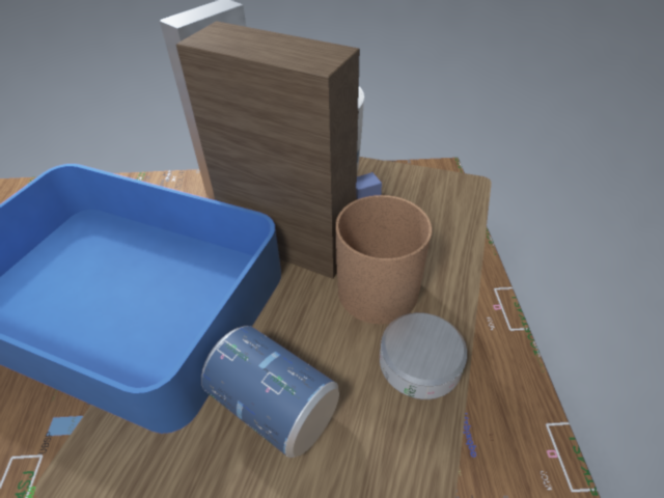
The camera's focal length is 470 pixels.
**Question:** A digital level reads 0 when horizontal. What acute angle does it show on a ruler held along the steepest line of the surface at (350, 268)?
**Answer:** 89°.

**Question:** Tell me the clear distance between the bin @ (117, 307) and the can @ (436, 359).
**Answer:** 6 inches.

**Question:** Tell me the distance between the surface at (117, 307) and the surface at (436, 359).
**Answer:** 14 inches.

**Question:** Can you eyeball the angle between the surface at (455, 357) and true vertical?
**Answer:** 89°.

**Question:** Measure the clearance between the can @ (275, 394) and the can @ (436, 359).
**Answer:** 2 inches.

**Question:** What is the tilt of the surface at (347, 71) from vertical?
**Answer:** 0°.

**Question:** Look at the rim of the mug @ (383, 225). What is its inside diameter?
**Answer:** 4 inches.

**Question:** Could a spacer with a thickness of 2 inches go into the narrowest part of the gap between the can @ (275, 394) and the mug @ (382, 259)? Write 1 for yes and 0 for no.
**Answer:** 1

